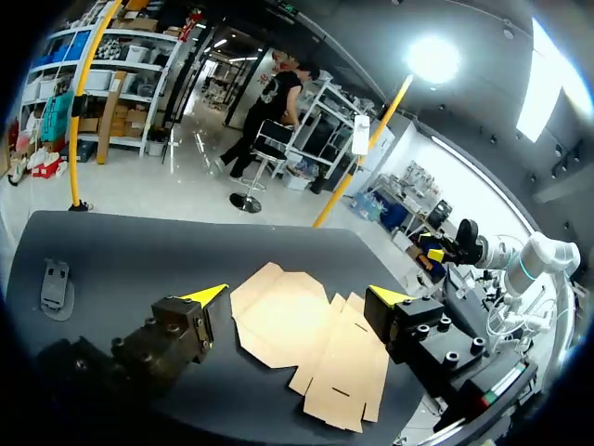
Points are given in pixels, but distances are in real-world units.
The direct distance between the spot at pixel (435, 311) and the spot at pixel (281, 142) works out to 7 feet.
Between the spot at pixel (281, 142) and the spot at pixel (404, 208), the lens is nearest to the spot at pixel (281, 142).
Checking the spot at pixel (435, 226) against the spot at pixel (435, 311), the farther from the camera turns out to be the spot at pixel (435, 226).
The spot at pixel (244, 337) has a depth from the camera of 1 foot.
